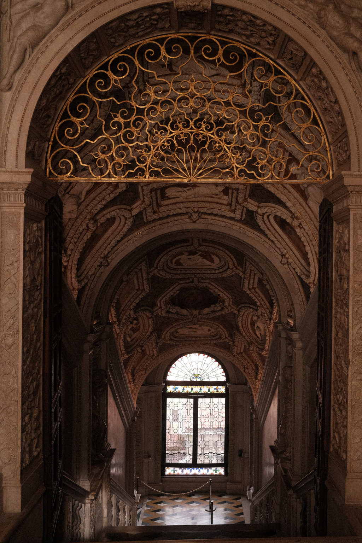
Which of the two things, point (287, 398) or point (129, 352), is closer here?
point (287, 398)

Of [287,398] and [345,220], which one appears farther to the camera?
[287,398]

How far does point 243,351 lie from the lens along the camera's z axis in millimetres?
16562

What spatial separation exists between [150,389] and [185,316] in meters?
4.75

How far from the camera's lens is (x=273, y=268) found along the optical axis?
420 inches

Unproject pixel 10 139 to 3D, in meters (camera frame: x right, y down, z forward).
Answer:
(-1.46, -1.13, 4.79)

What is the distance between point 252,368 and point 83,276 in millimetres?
8420

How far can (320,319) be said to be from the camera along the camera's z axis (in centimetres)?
616

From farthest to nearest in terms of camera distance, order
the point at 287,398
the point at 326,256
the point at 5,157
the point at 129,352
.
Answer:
the point at 129,352
the point at 287,398
the point at 326,256
the point at 5,157

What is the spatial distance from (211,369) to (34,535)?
1503 cm

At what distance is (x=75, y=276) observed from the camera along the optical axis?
9.10m

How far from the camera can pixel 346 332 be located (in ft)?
16.8

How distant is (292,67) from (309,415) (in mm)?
6729

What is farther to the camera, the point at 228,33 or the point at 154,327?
the point at 154,327

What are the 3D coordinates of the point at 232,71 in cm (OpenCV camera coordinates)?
(57, -223, 625)

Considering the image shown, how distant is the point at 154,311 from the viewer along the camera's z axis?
1475 centimetres

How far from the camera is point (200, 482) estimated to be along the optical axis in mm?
19047

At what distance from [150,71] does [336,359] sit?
10.7 ft

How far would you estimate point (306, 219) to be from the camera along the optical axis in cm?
812

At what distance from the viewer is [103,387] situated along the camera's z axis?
10688mm

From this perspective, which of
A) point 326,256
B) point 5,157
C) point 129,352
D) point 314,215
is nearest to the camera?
point 5,157

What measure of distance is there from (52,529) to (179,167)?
385 cm

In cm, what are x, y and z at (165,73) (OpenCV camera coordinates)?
(-17, -221, 623)
